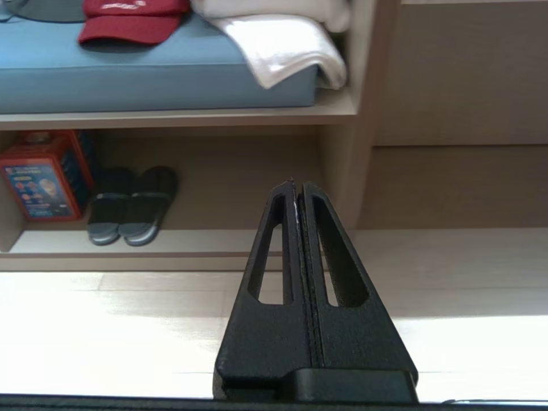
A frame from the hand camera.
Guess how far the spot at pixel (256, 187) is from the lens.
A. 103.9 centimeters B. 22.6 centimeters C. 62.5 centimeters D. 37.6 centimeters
A.
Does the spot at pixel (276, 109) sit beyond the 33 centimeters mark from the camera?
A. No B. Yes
B.
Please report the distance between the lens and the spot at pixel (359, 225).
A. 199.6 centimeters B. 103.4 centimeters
B.
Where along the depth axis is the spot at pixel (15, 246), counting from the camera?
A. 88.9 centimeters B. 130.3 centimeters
A.
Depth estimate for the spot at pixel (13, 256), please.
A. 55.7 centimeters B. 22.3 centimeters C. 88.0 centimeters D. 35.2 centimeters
C.
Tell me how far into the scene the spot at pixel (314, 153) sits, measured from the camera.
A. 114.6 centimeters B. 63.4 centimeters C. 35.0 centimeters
A.
